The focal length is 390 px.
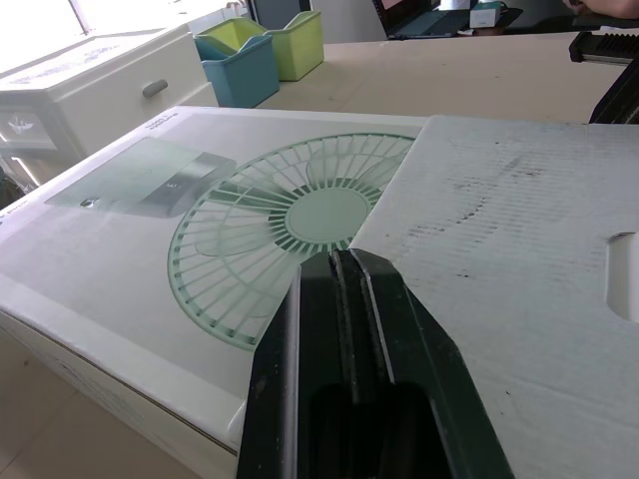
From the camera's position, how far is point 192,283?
117 mm

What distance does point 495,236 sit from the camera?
0.112 m

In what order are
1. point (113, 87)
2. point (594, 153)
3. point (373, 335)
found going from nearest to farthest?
point (373, 335) → point (594, 153) → point (113, 87)

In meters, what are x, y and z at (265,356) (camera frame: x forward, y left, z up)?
(0.071, 0.010, -0.020)

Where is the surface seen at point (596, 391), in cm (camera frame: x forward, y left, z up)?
(7.5, -5.3, -2.9)

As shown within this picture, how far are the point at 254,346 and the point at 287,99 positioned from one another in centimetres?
49.7

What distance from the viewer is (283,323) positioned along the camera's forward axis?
79 millimetres

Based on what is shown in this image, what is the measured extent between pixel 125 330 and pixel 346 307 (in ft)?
0.221

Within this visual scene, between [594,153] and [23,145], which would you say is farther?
[23,145]

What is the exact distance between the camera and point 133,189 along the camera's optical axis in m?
0.172

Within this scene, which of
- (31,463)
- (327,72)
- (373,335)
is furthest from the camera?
(327,72)

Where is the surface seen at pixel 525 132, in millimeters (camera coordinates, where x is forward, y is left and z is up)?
(149, -78, 42)

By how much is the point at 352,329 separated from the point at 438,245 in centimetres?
5.1

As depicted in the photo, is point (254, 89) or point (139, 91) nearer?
point (139, 91)

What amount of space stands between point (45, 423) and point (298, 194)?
17.3cm

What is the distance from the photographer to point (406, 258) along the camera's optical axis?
0.362 feet

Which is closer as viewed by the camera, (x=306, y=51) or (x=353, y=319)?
(x=353, y=319)

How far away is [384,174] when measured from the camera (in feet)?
0.476

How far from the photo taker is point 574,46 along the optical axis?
202 mm

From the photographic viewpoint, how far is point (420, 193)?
13.3cm

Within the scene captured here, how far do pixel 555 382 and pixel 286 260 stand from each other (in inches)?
2.89

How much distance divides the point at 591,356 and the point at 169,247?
0.121m

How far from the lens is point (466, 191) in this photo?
0.129 meters
